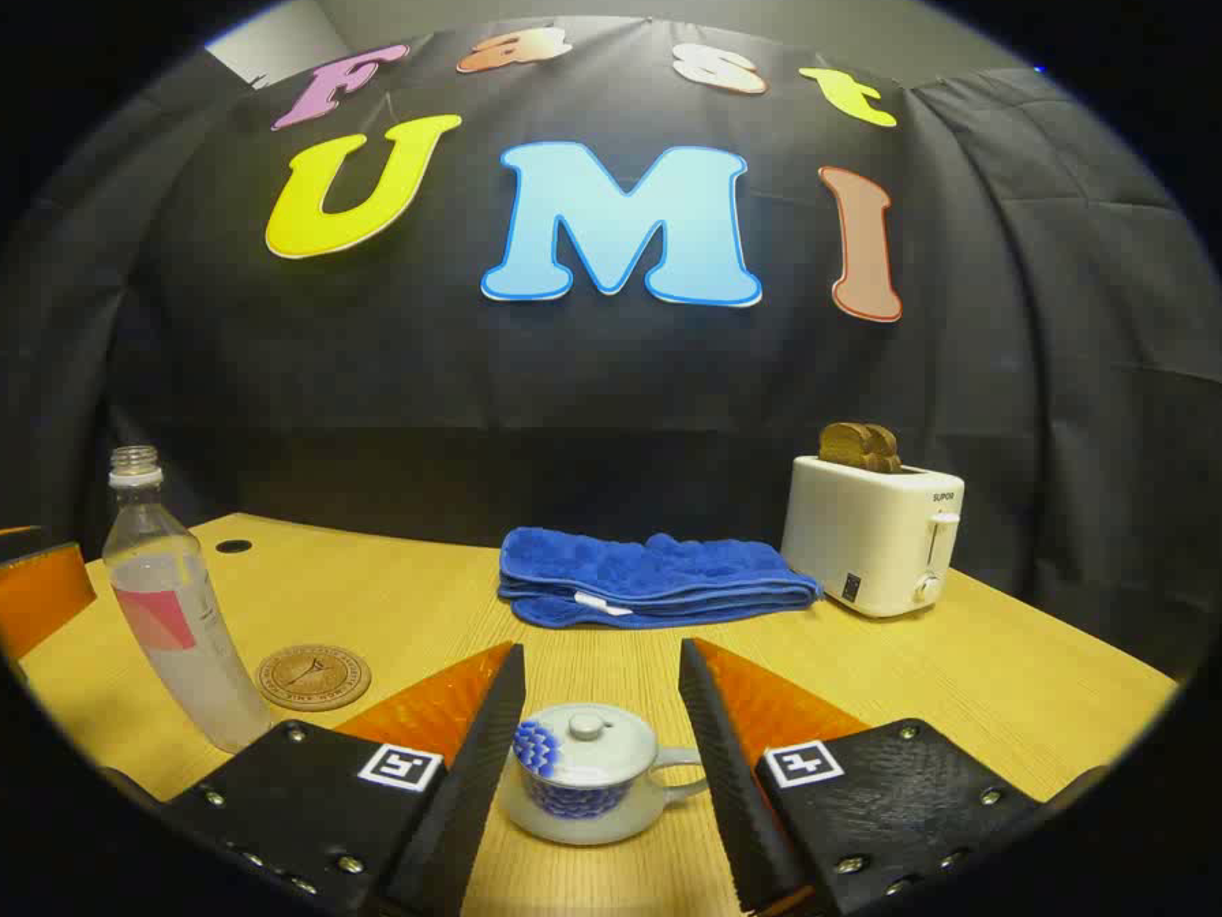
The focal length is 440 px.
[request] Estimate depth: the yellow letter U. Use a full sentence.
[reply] The camera is separated from the yellow letter U by 0.447 m.
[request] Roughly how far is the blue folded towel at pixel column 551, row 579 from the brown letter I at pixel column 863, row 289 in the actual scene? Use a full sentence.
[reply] The distance separating the blue folded towel at pixel column 551, row 579 and the brown letter I at pixel column 863, row 289 is roughly 0.648 m.
